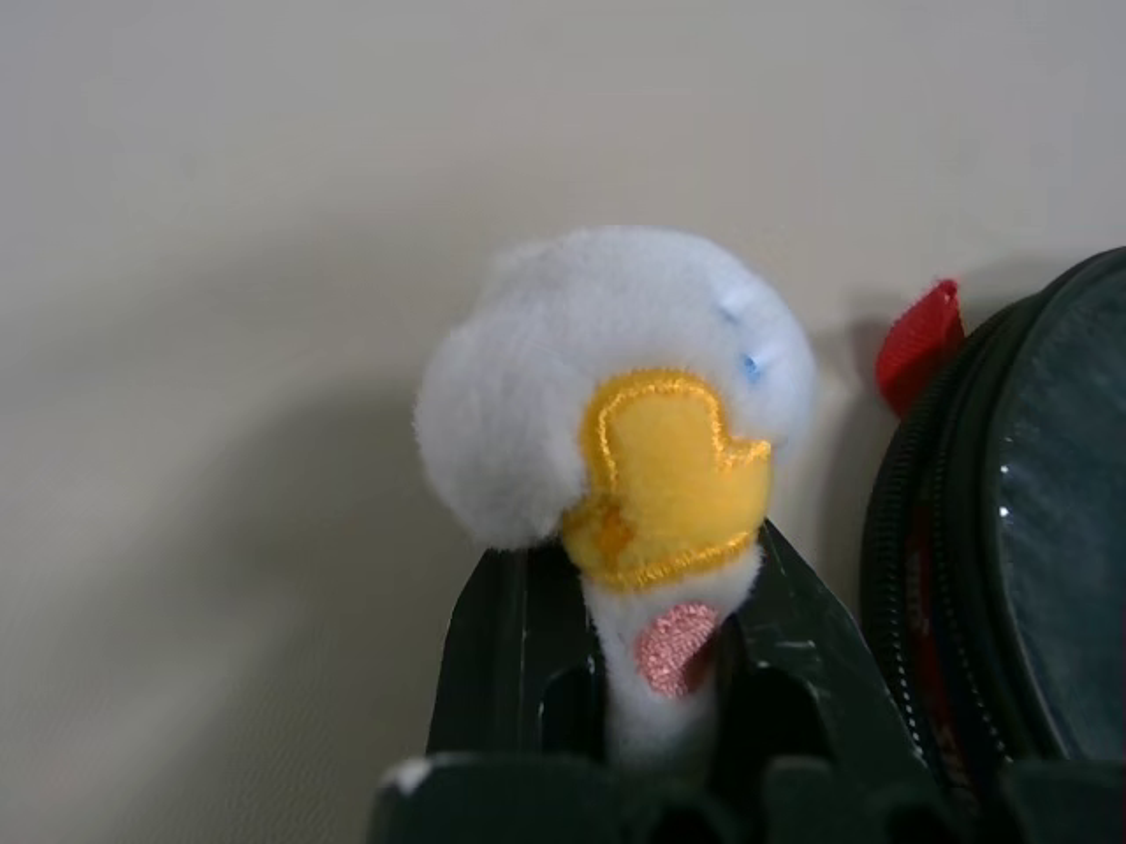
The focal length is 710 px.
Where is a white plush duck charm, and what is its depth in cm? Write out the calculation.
Position in the image: (614, 412)
Edges: (418, 431), (757, 531)
Size in the image = √((757 − 418)² + (531 − 431)²) = 353 px
Physical size ≈ 3.4 cm
Depth = focal length × physical size / size in the image = 710 × 3.4 / 353 = 6.8 cm
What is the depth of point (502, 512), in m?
0.067
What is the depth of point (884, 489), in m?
0.119
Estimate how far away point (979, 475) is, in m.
0.107
